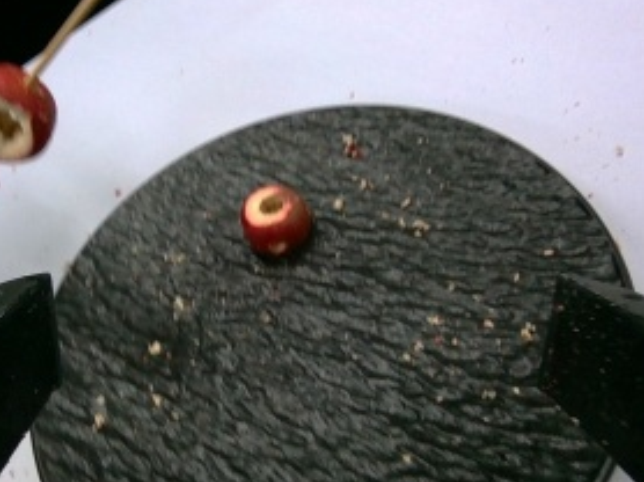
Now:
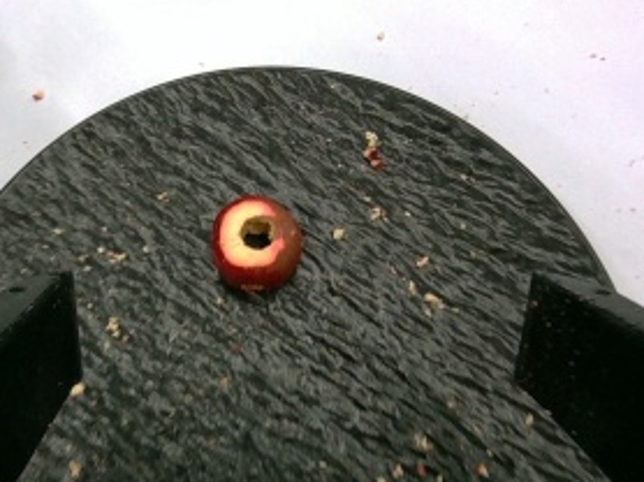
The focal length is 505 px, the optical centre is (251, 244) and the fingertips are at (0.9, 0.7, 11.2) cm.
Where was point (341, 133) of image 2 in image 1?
[326, 144]
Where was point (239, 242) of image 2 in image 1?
[259, 213]
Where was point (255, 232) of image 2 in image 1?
[271, 206]
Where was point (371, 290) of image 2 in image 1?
[370, 234]
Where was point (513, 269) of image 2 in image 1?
[479, 186]
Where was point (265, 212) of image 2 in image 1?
[276, 191]
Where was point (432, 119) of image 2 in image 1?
[388, 114]
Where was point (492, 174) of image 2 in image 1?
[442, 132]
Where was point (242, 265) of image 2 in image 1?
[263, 225]
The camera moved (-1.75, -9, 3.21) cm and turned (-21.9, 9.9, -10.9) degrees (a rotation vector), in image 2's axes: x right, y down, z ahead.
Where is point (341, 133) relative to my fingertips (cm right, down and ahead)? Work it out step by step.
In image 1: (326, 144)
Lens distortion: small
Corrected for the turn = (326, 144) rotated by (21.9, -9.9, 10.9) degrees = (283, -70)
Shift in y = -70 − 133 = -203 px
Pixels from centre = -70 − 244 = -314 px
Depth = (focal length × move down − pixels from centre × move ahead) ÷ shift = (505 × (-9) − (-314) × 3.21) ÷ (-203) = (-4545 − (-1007.94)) ÷ (-203) = -3537.06 ÷ (-203) = 17.4 cm
Right of the camera = (x − centre x) × depth ÷ focal length = (341 − 251) × 17.4 ÷ 505 = 3.1 cm
Down from the camera = (y − centre y) × depth ÷ focal length = (133 − 244) × 17.4 ÷ 505 = -3.8 cm
From the fingertips = (right, down, depth) − fingertips = (3.1, -3.8, 17.4) − (0.9, 0.7, 11.2) = (2.2, -4.5, 6.2) cm
Between the fingers? no
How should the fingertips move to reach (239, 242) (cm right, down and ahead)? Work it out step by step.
In image 1: (259, 213)
Lens distortion: small
Corrected for the turn = (259, 213) rotated by (21.9, -9.9, 10.9) degrees = (193, -3)
Shift in y = -3 − 242 = -245 px
Pixels from centre = -3 − 244 = -247 px
Depth = (focal length × move down − pixels from centre × move ahead) ÷ shift = (505 × (-9) − (-247) × 3.21) ÷ (-245) = (-4545 − (-792.87)) ÷ (-245) = -3752.13 ÷ (-245) = 15.3 cm
Right of the camera = (x − centre x) × depth ÷ focal length = (239 − 251) × 15.3 ÷ 505 = -0.4 cm
Down from the camera = (y − centre y) × depth ÷ focal length = (242 − 244) × 15.3 ÷ 505 = -0.1 cm
From the fingertips = (right, down, depth) − fingertips = (-0.4, -0.1, 15.3) − (0.9, 0.7, 11.2) = (-1.3, -0.8, 4.1) cm
Between the fingers? no
